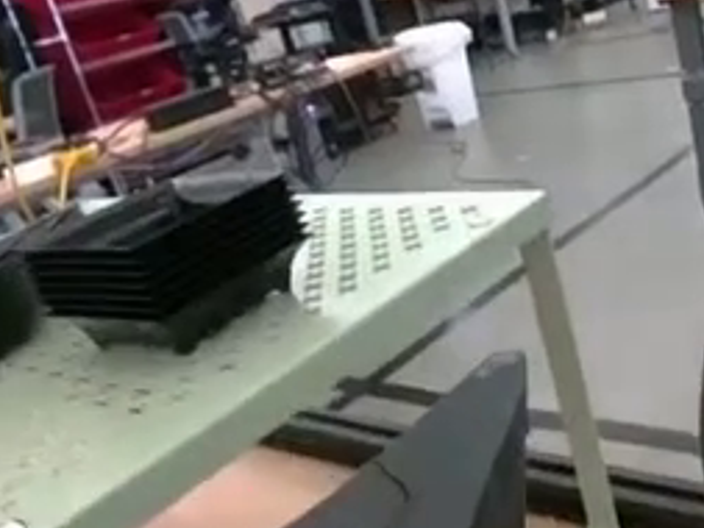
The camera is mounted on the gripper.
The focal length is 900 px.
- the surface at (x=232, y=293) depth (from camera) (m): 0.277
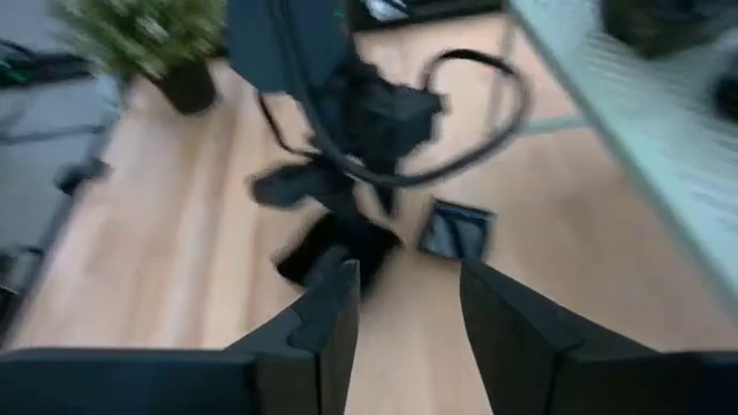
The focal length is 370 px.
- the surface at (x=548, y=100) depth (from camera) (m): 0.451
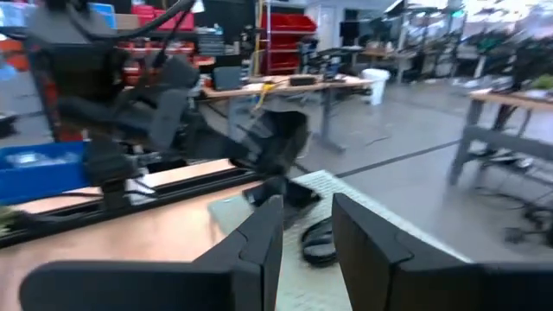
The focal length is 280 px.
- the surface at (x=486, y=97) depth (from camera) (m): 2.140
